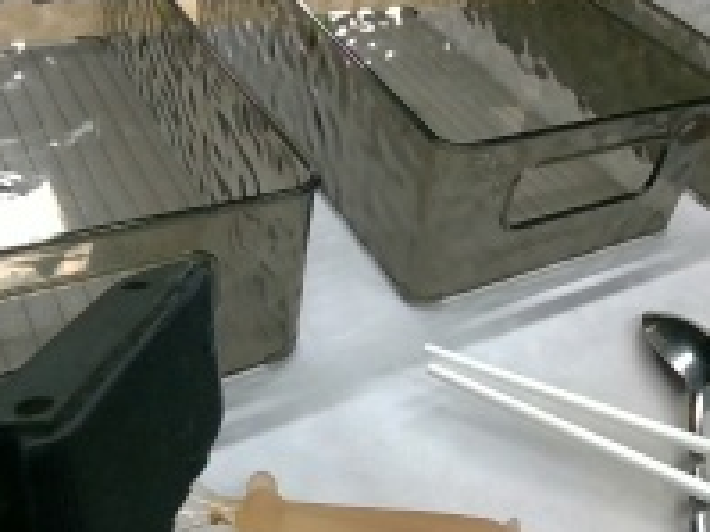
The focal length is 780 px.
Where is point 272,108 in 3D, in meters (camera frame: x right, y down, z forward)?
(-0.039, -0.077, 0.385)

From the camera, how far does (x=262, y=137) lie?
0.266 meters

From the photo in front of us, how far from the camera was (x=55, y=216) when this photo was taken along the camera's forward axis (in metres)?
0.324

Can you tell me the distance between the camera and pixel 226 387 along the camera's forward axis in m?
0.269

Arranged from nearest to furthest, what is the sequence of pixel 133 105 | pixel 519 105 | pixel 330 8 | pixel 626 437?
pixel 626 437, pixel 133 105, pixel 519 105, pixel 330 8

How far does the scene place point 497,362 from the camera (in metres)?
0.289

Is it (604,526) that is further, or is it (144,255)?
(604,526)

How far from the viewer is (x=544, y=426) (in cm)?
25.2

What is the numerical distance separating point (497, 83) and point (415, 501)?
0.948ft

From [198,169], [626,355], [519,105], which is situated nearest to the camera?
[626,355]

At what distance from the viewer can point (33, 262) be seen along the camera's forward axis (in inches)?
7.95

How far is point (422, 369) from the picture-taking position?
28.3 centimetres

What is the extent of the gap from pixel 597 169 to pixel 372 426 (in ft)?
0.684

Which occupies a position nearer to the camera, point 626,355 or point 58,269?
point 58,269

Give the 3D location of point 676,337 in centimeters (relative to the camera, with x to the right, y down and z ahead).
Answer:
(12.9, 2.9, 30.0)

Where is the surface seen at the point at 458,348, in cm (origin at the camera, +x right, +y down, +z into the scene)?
(4.0, 3.1, 29.3)

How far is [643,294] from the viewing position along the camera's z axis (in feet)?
1.070

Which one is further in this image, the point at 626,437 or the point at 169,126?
the point at 169,126

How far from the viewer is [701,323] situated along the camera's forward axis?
0.316m

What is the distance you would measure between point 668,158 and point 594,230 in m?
0.044

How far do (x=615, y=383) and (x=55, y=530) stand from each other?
252mm

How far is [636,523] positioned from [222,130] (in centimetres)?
20.1

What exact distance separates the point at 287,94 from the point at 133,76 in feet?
0.288
